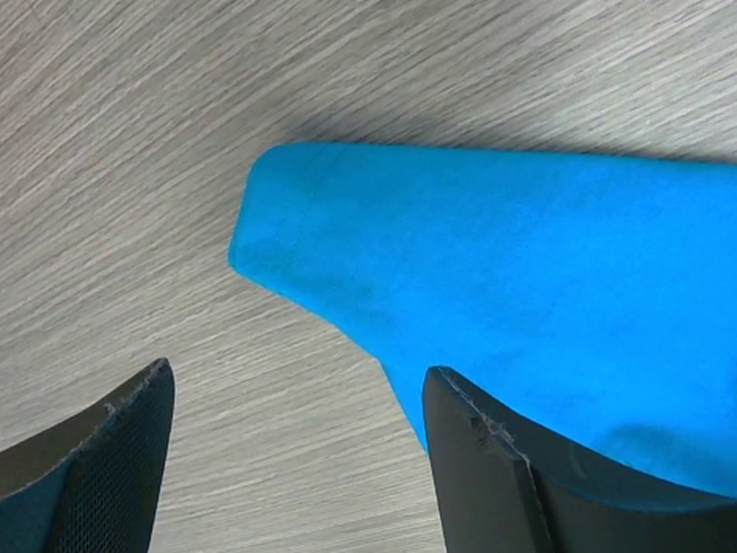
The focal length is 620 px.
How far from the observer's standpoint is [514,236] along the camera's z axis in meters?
0.210

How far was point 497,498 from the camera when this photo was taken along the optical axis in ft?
0.313

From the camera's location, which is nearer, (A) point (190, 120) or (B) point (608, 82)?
(B) point (608, 82)

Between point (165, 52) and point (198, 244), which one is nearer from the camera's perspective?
point (165, 52)

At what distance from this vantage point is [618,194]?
197mm

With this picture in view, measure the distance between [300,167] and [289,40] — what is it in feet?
0.140

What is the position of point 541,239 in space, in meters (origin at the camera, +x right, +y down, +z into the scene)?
(0.056, -0.012, 0.208)

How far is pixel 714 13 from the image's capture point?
0.601 feet

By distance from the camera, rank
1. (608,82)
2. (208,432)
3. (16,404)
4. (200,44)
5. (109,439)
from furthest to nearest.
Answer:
(16,404), (208,432), (200,44), (608,82), (109,439)

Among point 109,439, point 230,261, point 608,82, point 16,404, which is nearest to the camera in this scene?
point 109,439

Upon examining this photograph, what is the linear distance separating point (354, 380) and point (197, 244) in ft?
0.286

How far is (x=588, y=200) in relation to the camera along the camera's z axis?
0.652ft

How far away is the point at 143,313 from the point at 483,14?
0.184 metres

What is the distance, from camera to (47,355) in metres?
0.296

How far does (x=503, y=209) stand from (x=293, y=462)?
15.8 centimetres

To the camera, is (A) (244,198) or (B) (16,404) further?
(B) (16,404)

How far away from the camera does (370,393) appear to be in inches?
10.32

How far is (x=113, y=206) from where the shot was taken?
25.2 centimetres

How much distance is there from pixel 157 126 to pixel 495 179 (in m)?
0.128

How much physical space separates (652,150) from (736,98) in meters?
0.025

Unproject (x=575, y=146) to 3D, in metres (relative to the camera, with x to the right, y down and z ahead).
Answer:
(0.066, -0.041, 0.205)

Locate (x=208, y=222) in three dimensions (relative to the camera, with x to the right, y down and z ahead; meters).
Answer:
(-0.065, -0.022, 0.245)

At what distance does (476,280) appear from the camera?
21.8 centimetres
